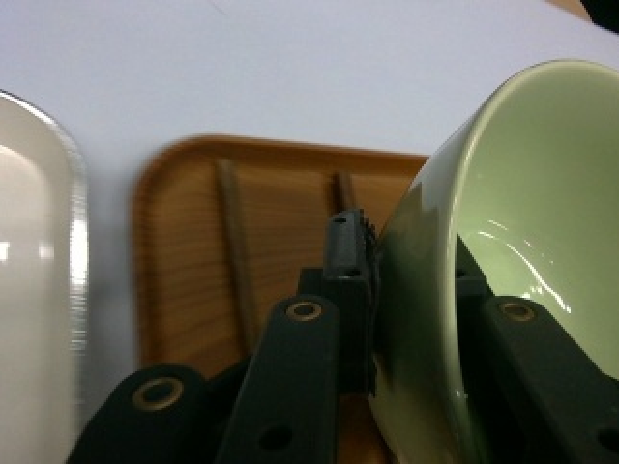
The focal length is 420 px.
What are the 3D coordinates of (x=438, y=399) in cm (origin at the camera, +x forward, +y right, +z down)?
(6.8, 2.1, 2.8)

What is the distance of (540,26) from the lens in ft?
1.285

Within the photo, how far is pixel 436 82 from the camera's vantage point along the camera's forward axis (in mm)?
270

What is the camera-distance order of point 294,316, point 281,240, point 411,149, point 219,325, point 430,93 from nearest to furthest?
point 294,316 < point 219,325 < point 281,240 < point 411,149 < point 430,93

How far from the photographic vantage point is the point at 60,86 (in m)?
0.159

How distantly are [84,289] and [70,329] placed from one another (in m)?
0.011

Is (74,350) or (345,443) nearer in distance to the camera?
(74,350)

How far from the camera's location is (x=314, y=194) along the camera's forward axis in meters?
0.185

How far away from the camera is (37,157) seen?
139 mm

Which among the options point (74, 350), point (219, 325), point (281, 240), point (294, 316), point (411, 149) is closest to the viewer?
point (294, 316)

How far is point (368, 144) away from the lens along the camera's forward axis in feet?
0.714

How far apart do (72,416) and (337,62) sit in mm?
200

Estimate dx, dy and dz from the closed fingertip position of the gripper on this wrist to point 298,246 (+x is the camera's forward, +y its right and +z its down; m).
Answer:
(0.059, -0.024, -0.002)

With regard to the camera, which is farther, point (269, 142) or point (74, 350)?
point (269, 142)

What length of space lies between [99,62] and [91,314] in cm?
9.8

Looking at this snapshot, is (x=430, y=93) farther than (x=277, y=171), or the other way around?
(x=430, y=93)

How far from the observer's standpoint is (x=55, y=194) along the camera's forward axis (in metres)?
0.138

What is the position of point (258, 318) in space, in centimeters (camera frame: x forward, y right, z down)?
(15.2, -1.8, 3.1)

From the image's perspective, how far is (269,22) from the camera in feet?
0.725

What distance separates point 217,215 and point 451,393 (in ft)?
0.379

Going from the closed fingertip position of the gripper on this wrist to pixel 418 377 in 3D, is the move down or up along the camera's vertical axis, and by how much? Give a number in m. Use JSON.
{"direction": "down", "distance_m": 0.018}

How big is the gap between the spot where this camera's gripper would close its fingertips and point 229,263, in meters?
0.065

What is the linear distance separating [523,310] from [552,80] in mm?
60

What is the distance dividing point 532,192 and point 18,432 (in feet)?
0.550

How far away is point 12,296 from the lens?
0.412ft

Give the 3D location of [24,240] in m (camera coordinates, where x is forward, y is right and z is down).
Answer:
(0.132, -0.084, 0.003)

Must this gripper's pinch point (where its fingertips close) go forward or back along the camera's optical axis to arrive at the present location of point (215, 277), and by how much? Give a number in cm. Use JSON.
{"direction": "forward", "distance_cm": 3.9}
